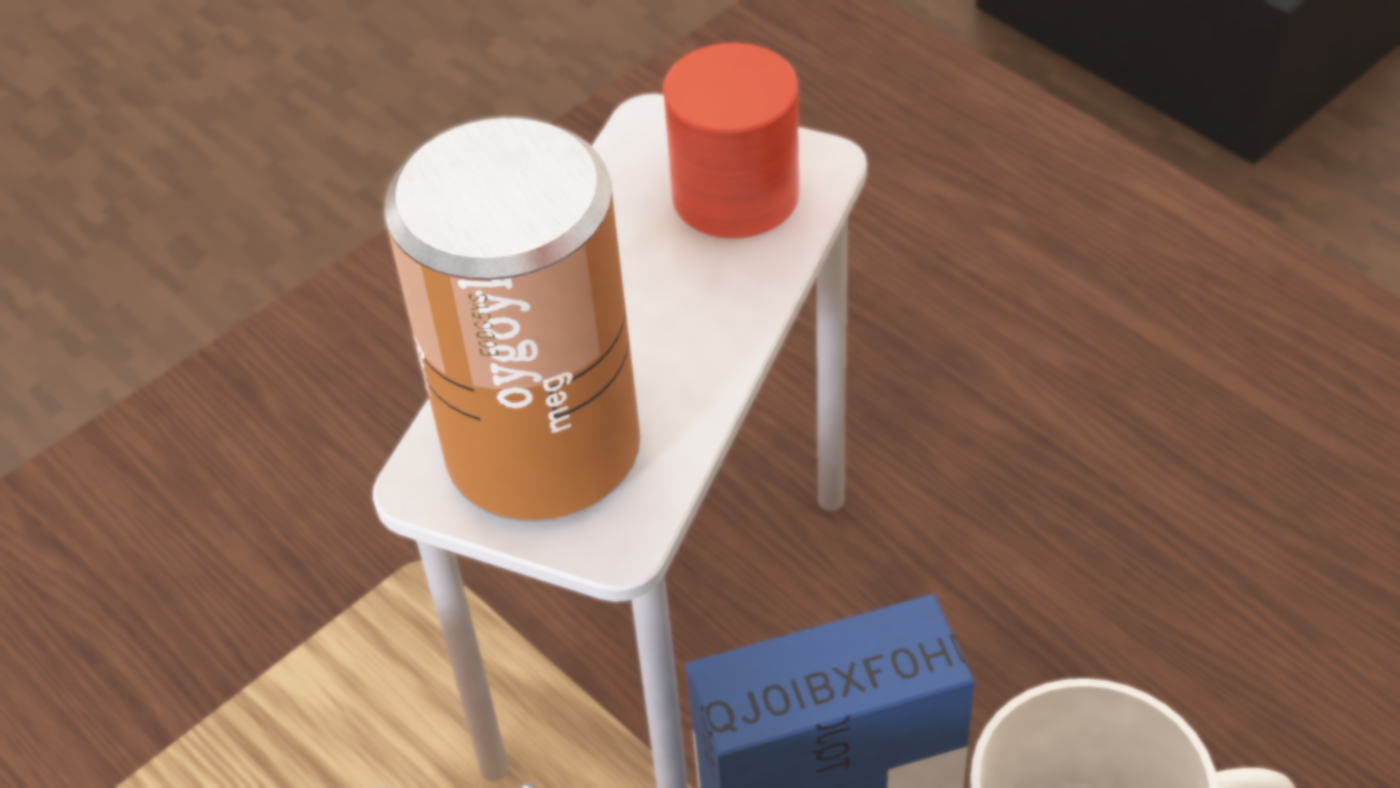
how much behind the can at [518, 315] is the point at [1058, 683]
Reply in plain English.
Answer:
Looks like 175 millimetres.
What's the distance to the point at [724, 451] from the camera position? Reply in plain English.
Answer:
It's about 647 millimetres away.
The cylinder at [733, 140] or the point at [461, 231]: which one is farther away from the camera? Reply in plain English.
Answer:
I think the cylinder at [733, 140].
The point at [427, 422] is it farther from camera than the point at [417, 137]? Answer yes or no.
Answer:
No.
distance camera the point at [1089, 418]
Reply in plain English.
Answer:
It's roughly 903 millimetres from the lens.
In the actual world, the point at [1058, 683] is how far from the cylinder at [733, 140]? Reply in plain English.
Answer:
238 millimetres
